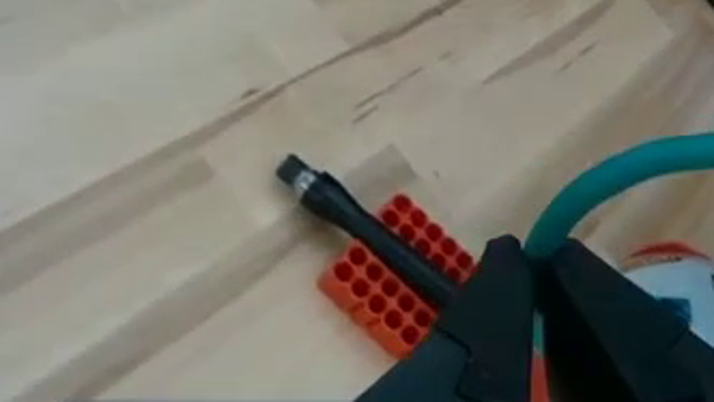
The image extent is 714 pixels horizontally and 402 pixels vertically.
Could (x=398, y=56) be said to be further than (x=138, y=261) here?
Yes

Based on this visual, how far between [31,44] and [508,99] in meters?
0.198

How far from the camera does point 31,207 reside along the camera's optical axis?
23.1cm

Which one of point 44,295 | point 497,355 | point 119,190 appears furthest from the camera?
point 119,190

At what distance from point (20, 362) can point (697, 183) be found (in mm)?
318

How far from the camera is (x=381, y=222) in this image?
25.5 centimetres

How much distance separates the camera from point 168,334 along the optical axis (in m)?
0.231

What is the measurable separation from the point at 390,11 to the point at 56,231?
0.555 feet

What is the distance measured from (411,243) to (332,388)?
0.057 meters

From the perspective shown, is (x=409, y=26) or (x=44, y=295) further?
(x=409, y=26)

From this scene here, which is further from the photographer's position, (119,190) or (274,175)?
(274,175)

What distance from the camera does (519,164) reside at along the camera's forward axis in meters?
0.313

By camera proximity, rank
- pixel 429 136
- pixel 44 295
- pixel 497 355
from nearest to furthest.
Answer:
pixel 497 355 → pixel 44 295 → pixel 429 136

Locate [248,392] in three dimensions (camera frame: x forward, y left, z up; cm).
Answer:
(23.3, 3.3, -6.1)

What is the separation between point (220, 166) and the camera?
25.9 centimetres

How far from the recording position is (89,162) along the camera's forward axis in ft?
0.796

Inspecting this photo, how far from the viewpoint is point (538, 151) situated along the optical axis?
321 millimetres

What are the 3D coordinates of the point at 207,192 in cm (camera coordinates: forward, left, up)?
(25.4, 5.1, 0.3)

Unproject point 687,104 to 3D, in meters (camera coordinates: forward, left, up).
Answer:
(0.381, -0.192, 0.056)

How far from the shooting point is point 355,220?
0.251m

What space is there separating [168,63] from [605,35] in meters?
0.240

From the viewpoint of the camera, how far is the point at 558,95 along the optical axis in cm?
34.1

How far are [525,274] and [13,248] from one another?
0.608 ft
